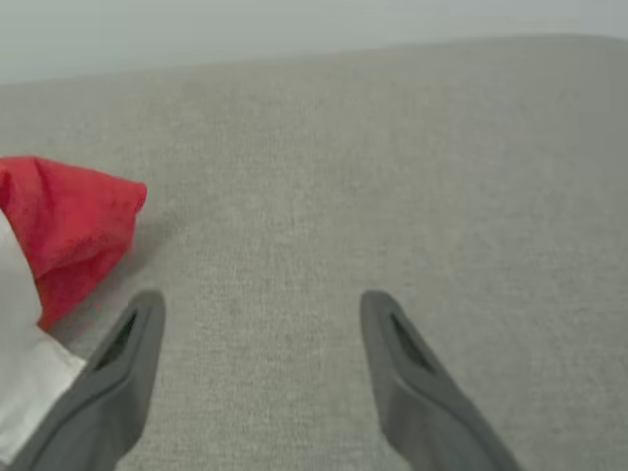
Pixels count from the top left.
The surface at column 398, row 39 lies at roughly 634 millimetres from the camera.
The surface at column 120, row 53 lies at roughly 611 millimetres from the camera.
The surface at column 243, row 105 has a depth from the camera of 374 millimetres.
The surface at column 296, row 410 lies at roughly 201 millimetres from the camera.
